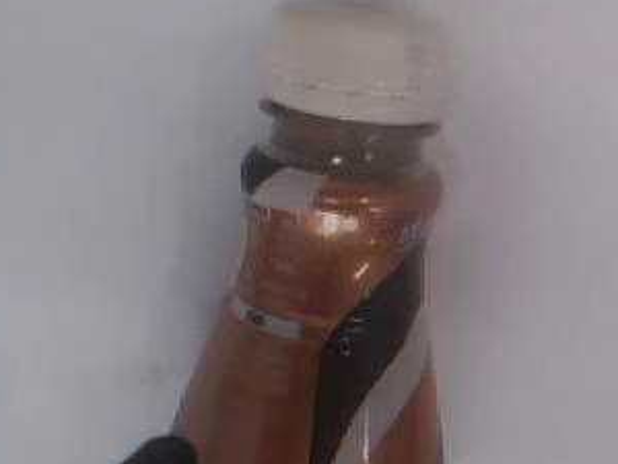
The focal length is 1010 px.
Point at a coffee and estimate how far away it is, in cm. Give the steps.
Pixel: (330, 458)
Opposite edges: (190, 381), (435, 391)
Size in pixels = √((435 − 190)² + (391 − 381)²) = 245 px
True size ≈ 4.7 cm
Depth = focal length × true size / size in pixels = 1010 × 4.7 / 245 = 19.4 cm
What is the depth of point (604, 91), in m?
0.217
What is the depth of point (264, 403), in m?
0.180
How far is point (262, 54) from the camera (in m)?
0.209
